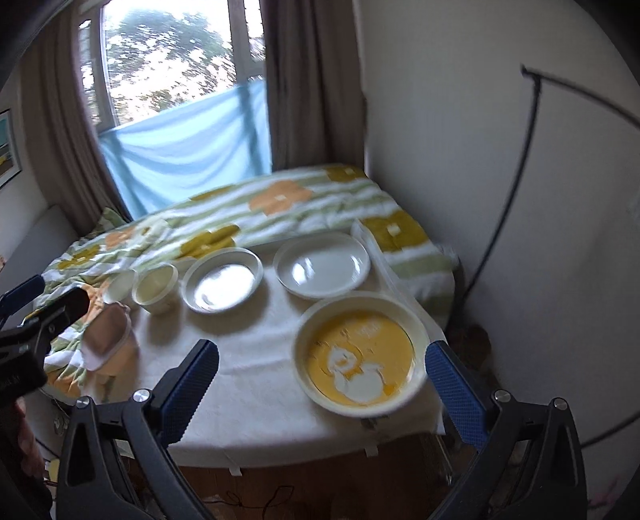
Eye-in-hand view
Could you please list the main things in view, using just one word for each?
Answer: Window, curtains, bed, bedding, table, tablecloth, plates, cups, wall, cable, gripper, floor
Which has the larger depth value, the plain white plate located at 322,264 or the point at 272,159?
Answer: The point at 272,159.
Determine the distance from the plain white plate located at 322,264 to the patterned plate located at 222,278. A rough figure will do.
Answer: 9 in.
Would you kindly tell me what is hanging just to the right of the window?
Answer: A brown curtain
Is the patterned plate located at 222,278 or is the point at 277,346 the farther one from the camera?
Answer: The patterned plate located at 222,278.
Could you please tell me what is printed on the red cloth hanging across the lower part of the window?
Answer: The cloth hanging across the lower part of the window is actually light blue, and it looks plain.
